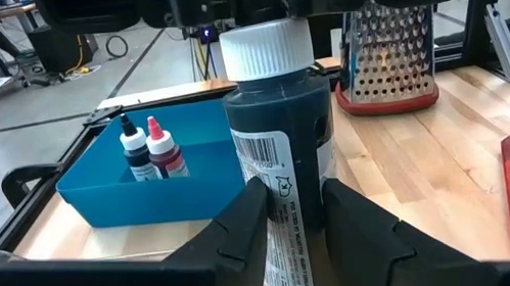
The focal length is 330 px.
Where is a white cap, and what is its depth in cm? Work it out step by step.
Pixel: (264, 46)
Endpoints: (223, 58), (310, 41)
Apparent span = √((310 - 223)² + (58 - 41)²) = 89 px
True span ≈ 2.6 cm
Depth = focal length · true span / apparent span = 330 · 2.6 / 89 = 9.6 cm
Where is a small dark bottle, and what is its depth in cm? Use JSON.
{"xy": [279, 150], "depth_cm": 9.5}
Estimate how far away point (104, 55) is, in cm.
452.1
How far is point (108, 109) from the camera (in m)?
0.66
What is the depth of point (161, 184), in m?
0.35
